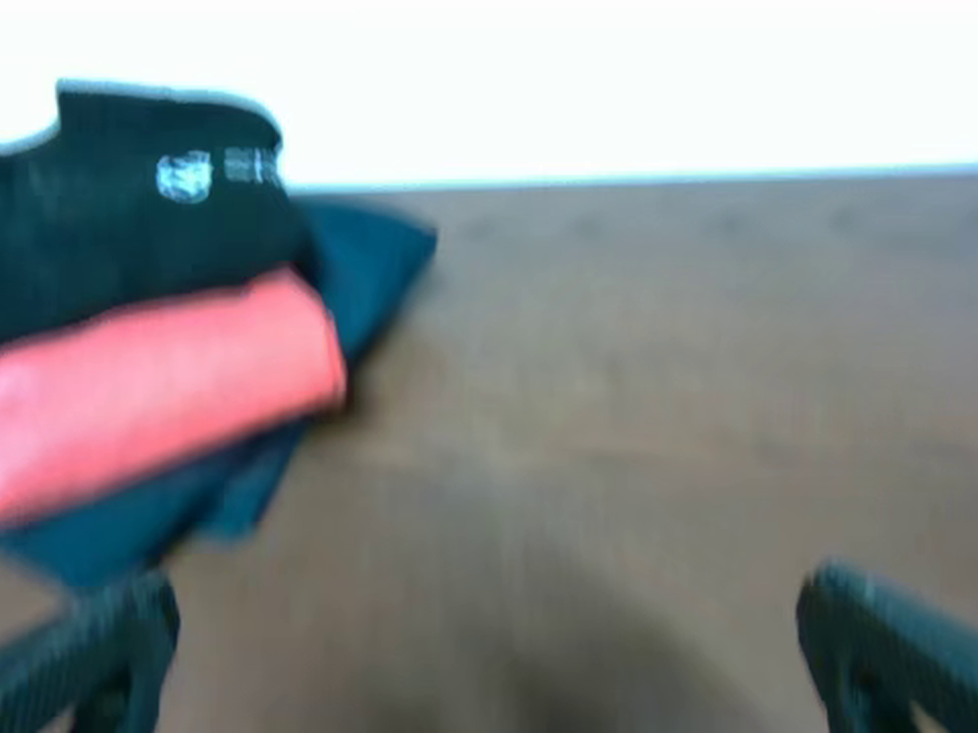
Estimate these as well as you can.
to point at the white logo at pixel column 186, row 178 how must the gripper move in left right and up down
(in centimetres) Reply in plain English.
The move is 13.7 cm to the left and 1.8 cm up.
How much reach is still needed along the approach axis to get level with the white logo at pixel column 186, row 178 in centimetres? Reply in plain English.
About 23.4 cm.
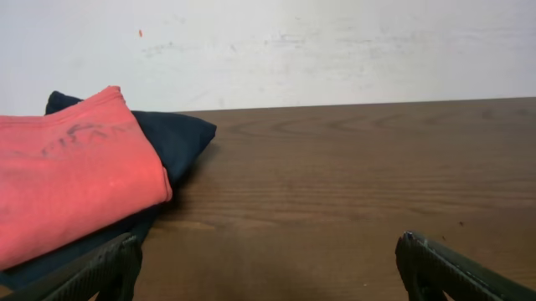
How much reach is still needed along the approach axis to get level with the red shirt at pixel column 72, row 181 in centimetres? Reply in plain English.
About 13.4 cm.
